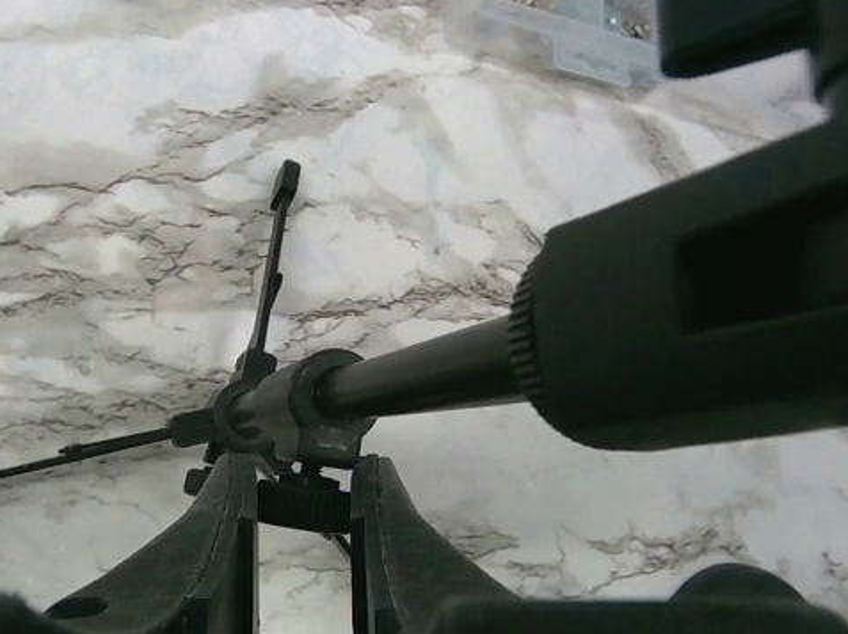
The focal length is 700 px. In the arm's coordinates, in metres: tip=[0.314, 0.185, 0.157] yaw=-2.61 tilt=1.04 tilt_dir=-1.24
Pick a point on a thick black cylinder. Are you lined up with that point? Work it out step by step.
Thick black cylinder: at (457, 370)
Going straight down, the gripper lands at: (313, 476)
Gap right in the picture ≈ 0.001 m
Gap up in the picture ≈ 0.013 m
Picture right, in the arm's axes = (cos(yaw), sin(yaw)) = (cos(-2.61), sin(-2.61)) = (-0.862, -0.507)
Picture up, in the arm's axes = (-sin(yaw), cos(yaw)) = (0.507, -0.862)
Move = gap right · picture right + gap up · picture up = 0.001 · (-0.862, -0.507) + 0.013 · (0.507, -0.862) = (0.006, -0.012) m
Target = tip + move = (0.314, 0.185) + (0.006, -0.012) = (0.320, 0.173) m
Length of the move = √(0.006² + (-0.012)²) = 0.013 m
Lined up (within 0.02 m)? 0.013 < 0.02, so yes
